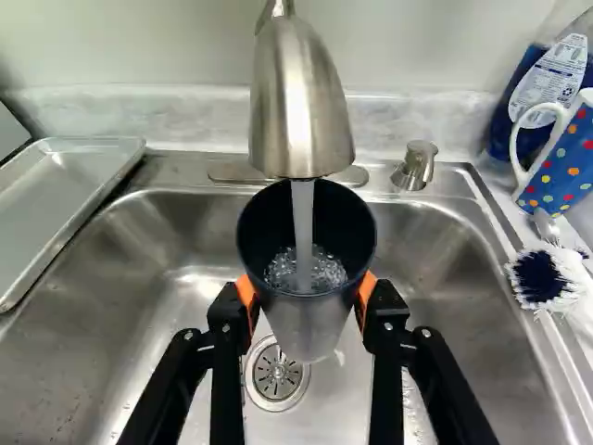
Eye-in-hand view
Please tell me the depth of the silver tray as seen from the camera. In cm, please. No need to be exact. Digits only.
35
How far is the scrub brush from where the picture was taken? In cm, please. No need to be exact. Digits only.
20
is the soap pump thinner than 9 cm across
Yes.
